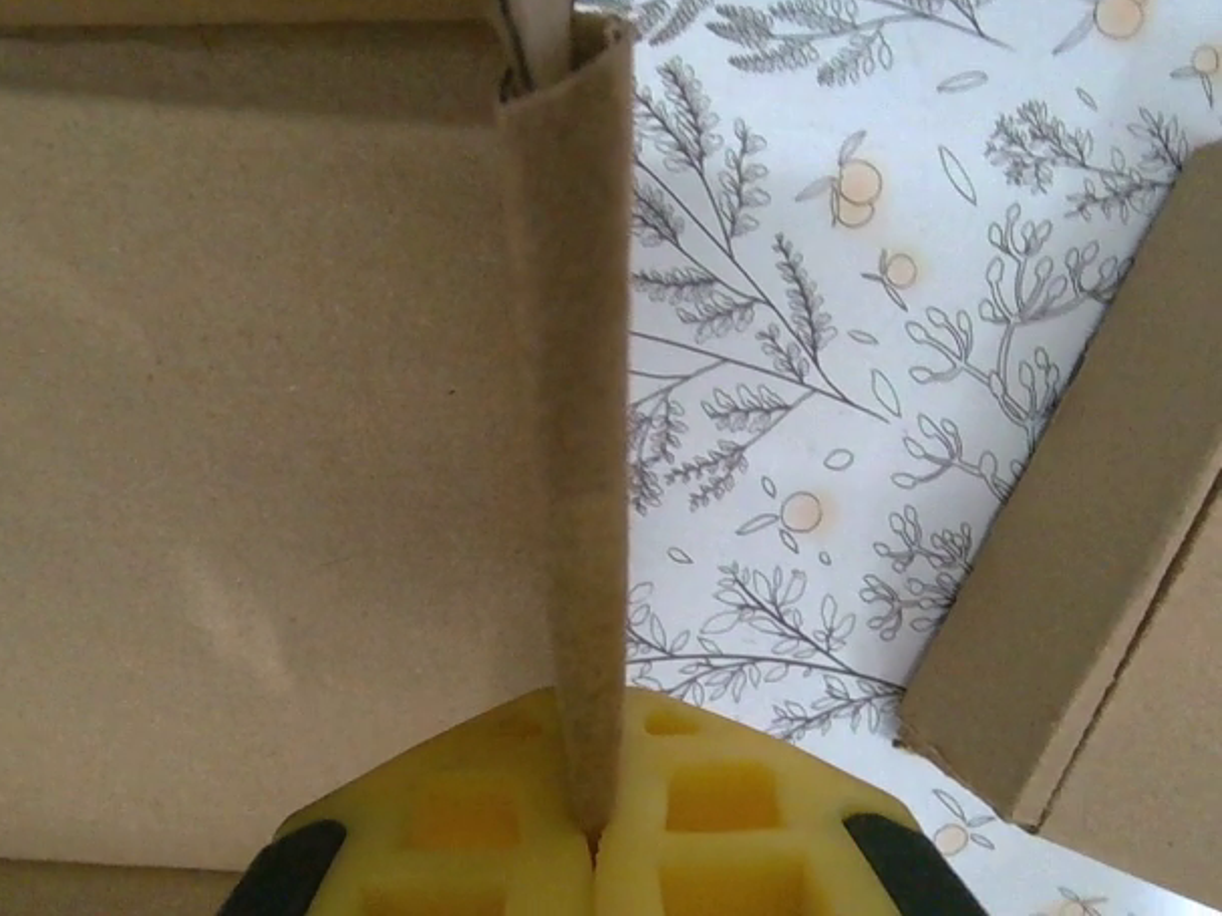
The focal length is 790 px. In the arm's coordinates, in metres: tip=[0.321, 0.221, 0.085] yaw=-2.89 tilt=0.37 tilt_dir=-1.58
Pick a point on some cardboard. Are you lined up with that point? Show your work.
Cardboard: pixel (1067, 685)
Going straight down, the gripper lands at: (562, 606)
Gap right in the picture ≈ 0.088 m
Gap up in the picture ≈ -0.013 m
Picture right, in the arm's axes = (cos(yaw), sin(yaw)) = (cos(-2.89), sin(-2.89)) = (-0.969, -0.249)
Picture up, in the arm's axes = (-sin(yaw), cos(yaw)) = (0.249, -0.969)
Move = gap right * picture right + gap up * picture up = 0.088 * (-0.969, -0.249) + (-0.013) * (0.249, -0.969) = (-0.089, -0.009) m
Goal = tip + move = (0.321, 0.221) + (-0.089, -0.009) = (0.232, 0.212) m
Length of the move = sqrt((-0.089)^2 + (-0.009)^2) = 0.089 m
Lined up (within 0.02 m)? 0.089 >= 0.02, so no
